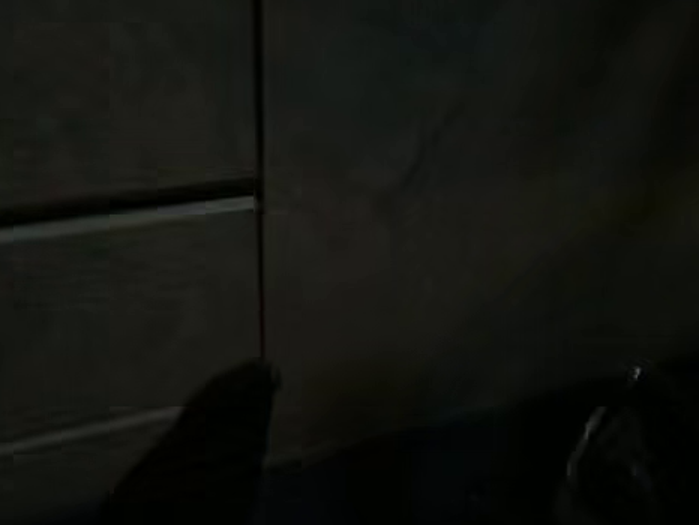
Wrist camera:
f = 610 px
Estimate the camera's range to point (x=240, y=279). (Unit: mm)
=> Close to 332 mm.
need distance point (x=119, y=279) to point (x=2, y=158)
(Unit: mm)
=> It comes to 92 mm.
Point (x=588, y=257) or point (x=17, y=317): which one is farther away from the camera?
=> That's point (x=588, y=257).
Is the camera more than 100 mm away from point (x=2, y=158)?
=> Yes
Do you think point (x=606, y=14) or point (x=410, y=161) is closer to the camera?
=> point (x=606, y=14)
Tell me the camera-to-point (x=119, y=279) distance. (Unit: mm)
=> It's about 302 mm away.
